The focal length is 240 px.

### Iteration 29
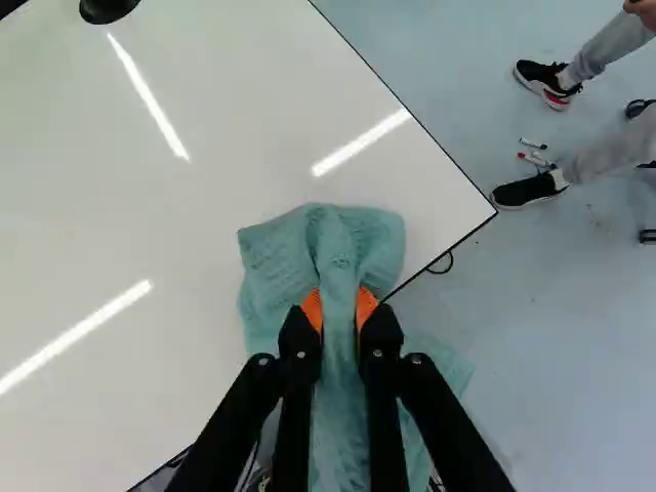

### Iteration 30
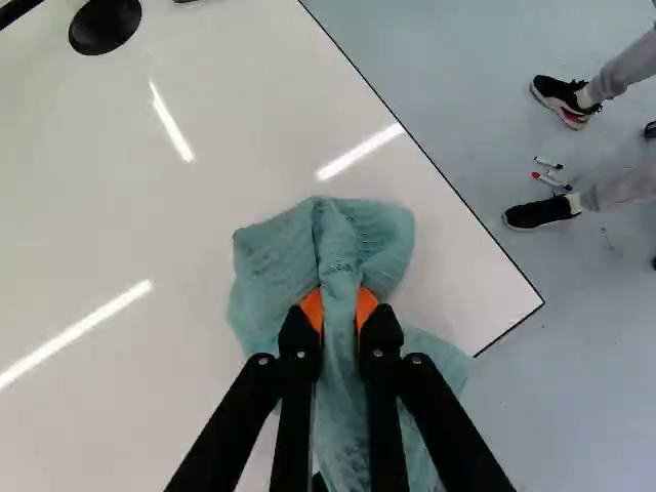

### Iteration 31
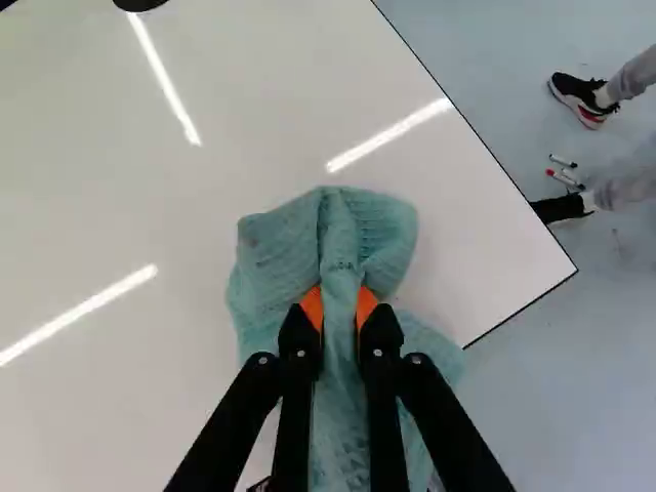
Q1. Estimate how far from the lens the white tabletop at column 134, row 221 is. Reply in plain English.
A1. I'd say 224 millimeters.

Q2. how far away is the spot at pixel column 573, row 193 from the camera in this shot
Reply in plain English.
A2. It's 961 millimeters away.

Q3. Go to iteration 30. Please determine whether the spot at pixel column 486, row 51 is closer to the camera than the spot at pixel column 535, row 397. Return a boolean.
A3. False

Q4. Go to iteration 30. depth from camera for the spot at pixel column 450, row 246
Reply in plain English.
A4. Estimated at 221 millimeters.

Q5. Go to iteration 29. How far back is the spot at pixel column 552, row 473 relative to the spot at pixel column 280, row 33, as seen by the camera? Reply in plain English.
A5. Looks like 633 millimeters.

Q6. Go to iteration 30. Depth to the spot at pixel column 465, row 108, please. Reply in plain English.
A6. The spot at pixel column 465, row 108 sits about 1122 millimeters away.

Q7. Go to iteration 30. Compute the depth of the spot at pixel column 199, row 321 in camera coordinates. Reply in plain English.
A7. Estimated at 214 millimeters.

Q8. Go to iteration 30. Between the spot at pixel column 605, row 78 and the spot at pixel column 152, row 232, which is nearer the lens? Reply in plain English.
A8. The spot at pixel column 152, row 232 is nearer.

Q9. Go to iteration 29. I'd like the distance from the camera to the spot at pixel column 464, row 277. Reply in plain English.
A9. About 1015 millimeters.

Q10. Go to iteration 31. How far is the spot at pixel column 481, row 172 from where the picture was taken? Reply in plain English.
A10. The camera is 227 millimeters from the spot at pixel column 481, row 172.

